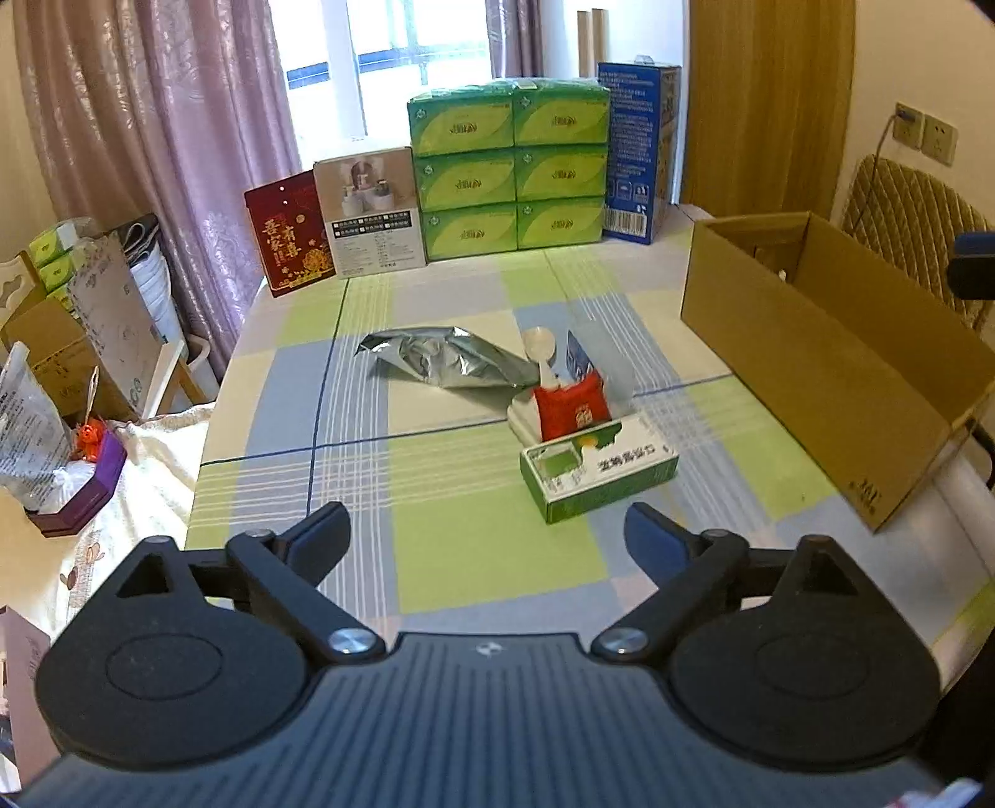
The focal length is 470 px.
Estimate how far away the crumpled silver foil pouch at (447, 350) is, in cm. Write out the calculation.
Real span ~ 6.1 cm
Opposite edges: (447, 326), (447, 389)
Span in the image = 389 - 326 = 63 px
Distance from the camera = focal length * real span / span in the image = 470 * 6.1 / 63 = 45.5 cm
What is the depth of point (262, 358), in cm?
51.6
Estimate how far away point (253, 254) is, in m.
1.448
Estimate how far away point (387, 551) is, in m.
0.331
